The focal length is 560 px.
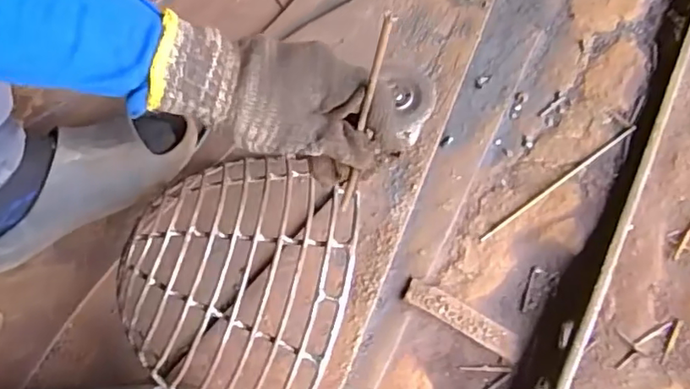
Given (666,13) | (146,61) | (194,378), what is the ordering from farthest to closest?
(666,13) > (194,378) > (146,61)

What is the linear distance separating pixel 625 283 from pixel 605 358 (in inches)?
3.31

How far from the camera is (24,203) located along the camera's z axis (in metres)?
0.54

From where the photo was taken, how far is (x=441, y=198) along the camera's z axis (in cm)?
60.9

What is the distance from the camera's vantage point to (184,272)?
479 millimetres

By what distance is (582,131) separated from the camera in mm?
632

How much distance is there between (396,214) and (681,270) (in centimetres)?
31.4

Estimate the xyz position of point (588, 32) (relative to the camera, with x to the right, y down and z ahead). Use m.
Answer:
(0.296, -0.197, 0.680)

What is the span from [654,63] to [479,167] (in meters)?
0.26

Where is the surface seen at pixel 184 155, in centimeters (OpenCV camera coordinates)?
(-16.2, -4.0, 56.7)

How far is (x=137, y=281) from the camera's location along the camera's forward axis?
0.49m

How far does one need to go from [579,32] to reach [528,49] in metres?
0.07

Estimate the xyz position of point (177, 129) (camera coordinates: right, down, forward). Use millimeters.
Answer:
(-176, -68, 586)

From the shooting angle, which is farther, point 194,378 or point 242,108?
point 194,378

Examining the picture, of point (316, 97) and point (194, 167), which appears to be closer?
point (316, 97)

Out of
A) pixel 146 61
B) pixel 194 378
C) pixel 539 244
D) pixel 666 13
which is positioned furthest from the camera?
pixel 666 13

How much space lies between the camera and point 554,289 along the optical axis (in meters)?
0.59

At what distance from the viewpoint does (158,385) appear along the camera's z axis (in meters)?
0.50

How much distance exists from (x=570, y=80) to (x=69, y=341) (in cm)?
62.0

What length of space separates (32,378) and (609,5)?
769mm

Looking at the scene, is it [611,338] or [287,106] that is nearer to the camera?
[287,106]

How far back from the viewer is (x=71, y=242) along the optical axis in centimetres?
59.3

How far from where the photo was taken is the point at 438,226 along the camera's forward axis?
0.60m
